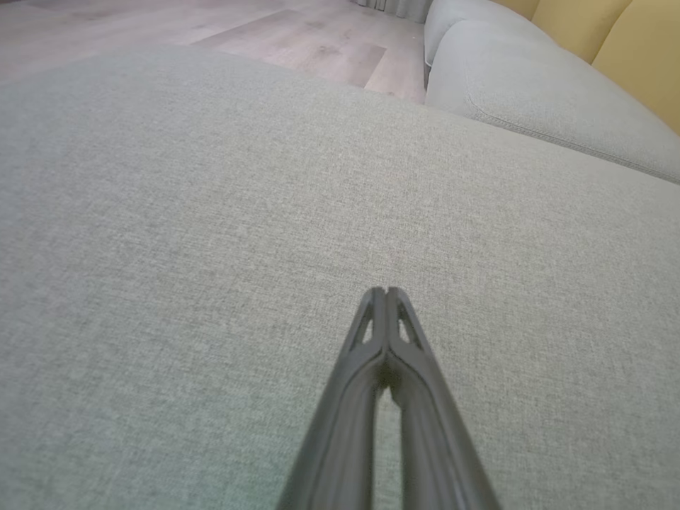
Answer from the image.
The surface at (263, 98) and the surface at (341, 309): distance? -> 9.0 inches
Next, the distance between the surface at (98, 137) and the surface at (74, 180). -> 1.9 inches
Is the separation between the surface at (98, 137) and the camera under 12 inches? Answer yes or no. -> yes
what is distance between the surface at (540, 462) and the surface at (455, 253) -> 4.4 inches
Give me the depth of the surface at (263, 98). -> 12.2 inches
